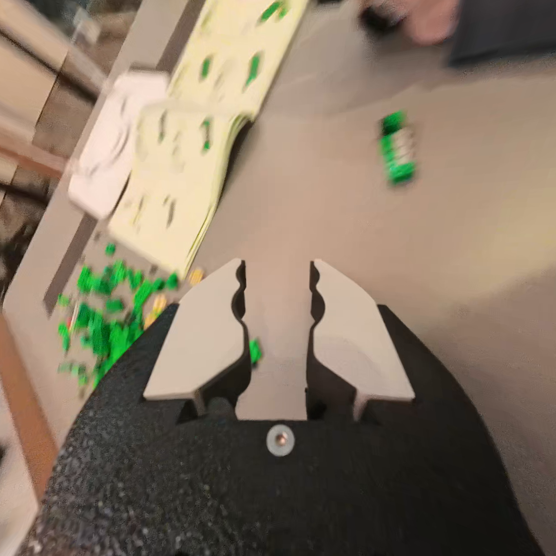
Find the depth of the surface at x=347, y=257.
Approximately 18.3 cm.
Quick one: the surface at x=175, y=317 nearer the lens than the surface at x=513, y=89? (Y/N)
Y.
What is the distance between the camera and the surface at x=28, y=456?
Approximately 28.6 cm.
